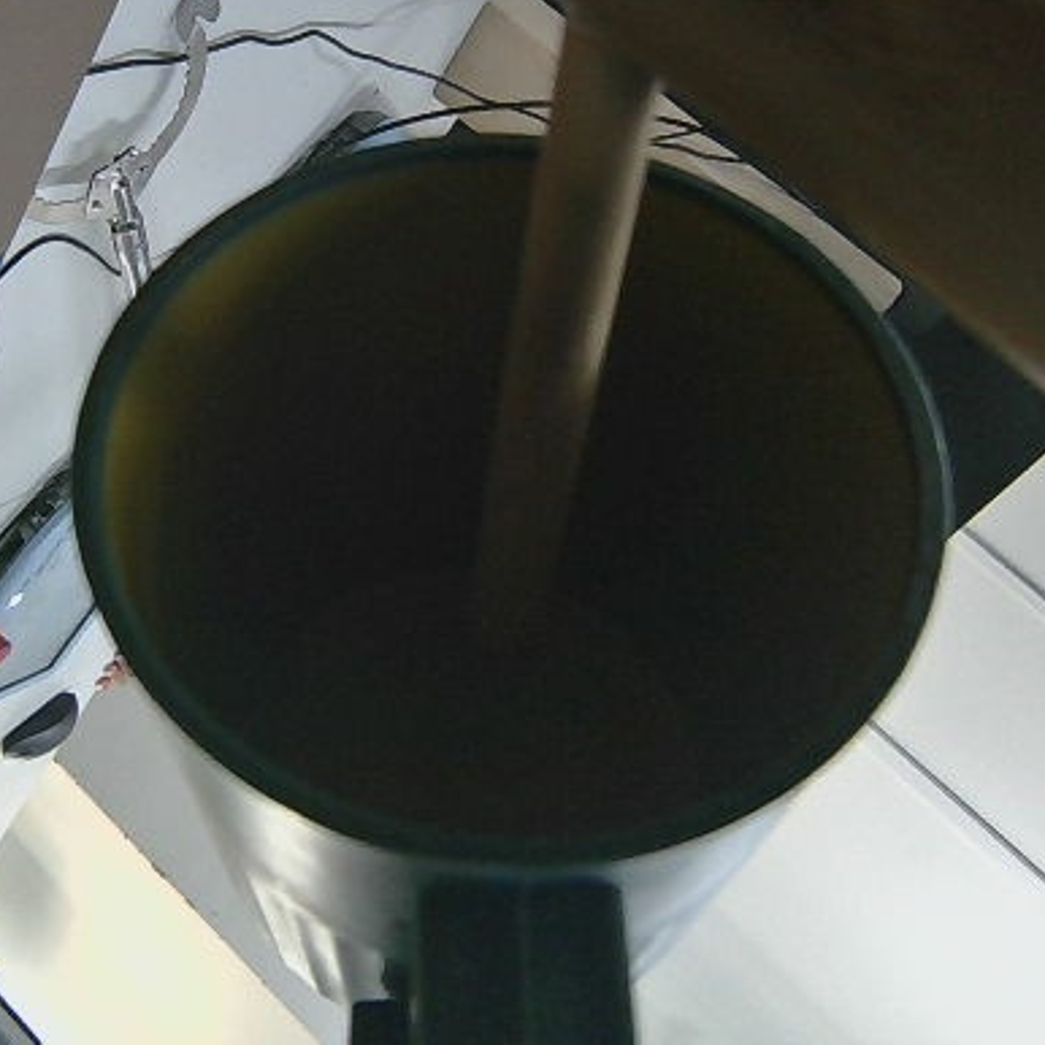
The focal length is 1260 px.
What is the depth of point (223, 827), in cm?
11.0
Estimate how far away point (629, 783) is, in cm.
16.6
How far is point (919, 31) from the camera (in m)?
0.096
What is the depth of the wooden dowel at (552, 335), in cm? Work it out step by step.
Real span ~ 1.0 cm
Opposite edges: (513, 327), (606, 346)
Apparent span = sqrt((606 - 513)**2 + (346 - 327)**2) = 95 px
Distance from the camera = focal length * real span / apparent span = 1260 * 1.0 / 95 = 13.3 cm
